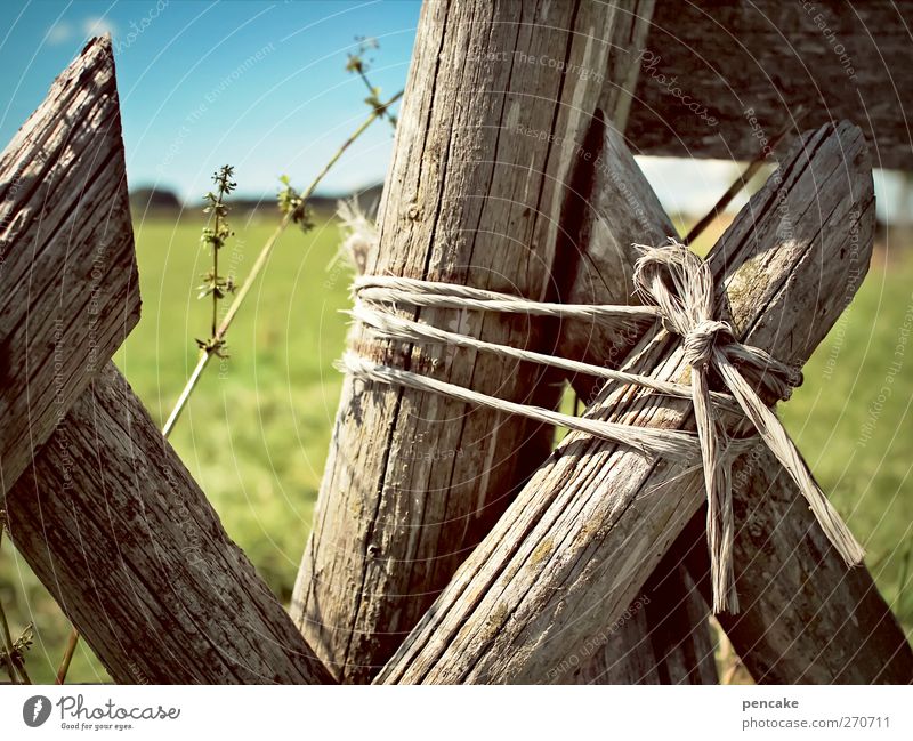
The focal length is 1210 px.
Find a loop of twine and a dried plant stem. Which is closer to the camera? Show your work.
Loop of twine: at (702, 354), depth ≈ 59.3 cm
Dried plant stem: at (235, 309), depth ≈ 71.5 cm
Compare the depths: 59.3 < 71.5
Answer: loop of twine
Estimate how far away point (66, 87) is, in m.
0.537
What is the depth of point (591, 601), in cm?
60.5
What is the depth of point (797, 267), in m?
0.604
